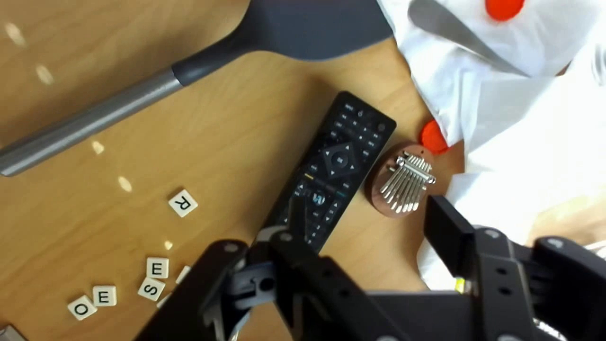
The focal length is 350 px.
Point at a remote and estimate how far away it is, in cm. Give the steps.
Position in the image: (356, 129)
Opposite edges: (302, 157), (357, 189)
Size in pixels = √((357 - 302)² + (189 - 157)²) = 64 px
Real size ≈ 5.3 cm
Depth = focal length × real size / size in pixels = 350 × 5.3 / 64 = 29.0 cm
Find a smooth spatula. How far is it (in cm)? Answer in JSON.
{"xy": [310, 30], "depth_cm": 25.6}
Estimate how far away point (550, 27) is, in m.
0.298
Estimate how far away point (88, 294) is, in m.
0.319
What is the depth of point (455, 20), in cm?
29.1
